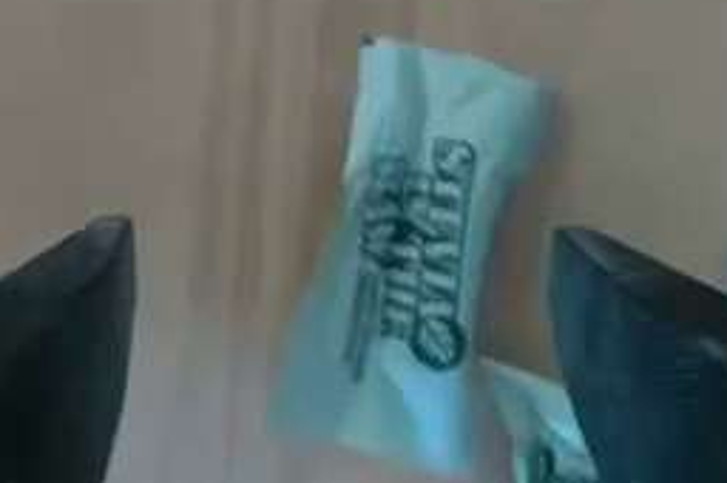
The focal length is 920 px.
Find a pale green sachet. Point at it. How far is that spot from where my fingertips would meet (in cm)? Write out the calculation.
Where the fingertips would meet: at (358, 275), depth ≈ 11.0 cm
Pale green sachet: at (447, 129), depth ≈ 13.6 cm
Forward = object depth − fingertip depth = 13.6 − 11.0 = 2.6 cm
Right of the fingertips ≈ 1.6 cm
Down from the fingertips ≈ -1.7 cm
Distance = √(forward² + right² + down²) = √(2.6² + 1.6² + (-1.7)²) = 3.5 cm
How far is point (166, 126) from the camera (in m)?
0.138
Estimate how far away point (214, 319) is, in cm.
13.8
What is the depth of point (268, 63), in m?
0.138
